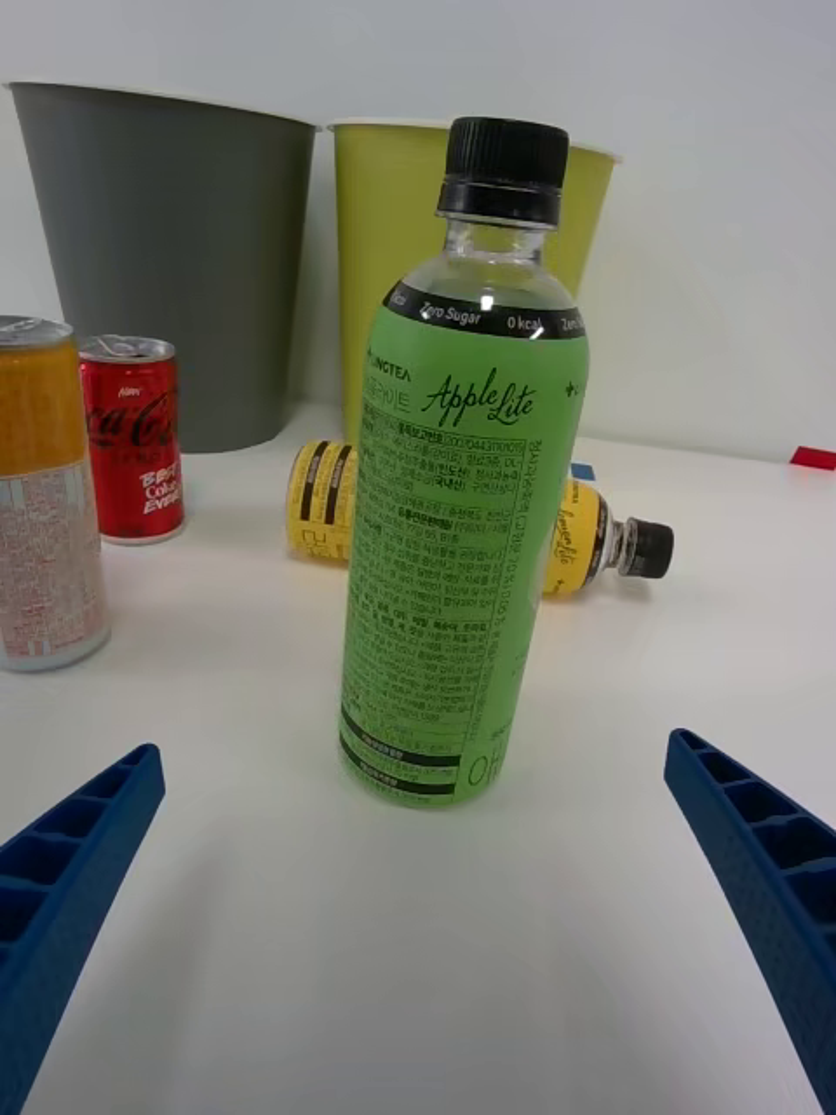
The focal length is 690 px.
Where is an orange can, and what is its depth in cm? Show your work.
Location: (51, 551)
Edges: (54, 323), (54, 666)
Apparent size = 666 − 323 = 343 px
Actual size ≈ 13.4 cm
Distance = focal length × actual size ÷ apparent size = 690 × 13.4 ÷ 343 = 27.0 cm
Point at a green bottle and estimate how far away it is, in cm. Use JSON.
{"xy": [474, 385], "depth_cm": 16.6}
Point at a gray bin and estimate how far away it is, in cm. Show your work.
Location: (199, 230)
Edges: (53, 260), (297, 285)
Apparent size = √((297 − 53)² + (285 − 260)²) = 245 px
Actual size ≈ 16.7 cm
Distance = focal length × actual size ÷ apparent size = 690 × 16.7 ÷ 245 = 47.0 cm
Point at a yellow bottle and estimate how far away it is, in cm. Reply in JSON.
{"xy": [321, 493], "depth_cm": 35.7}
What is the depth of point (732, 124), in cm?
53.5
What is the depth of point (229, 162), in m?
0.42
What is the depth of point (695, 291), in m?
0.60
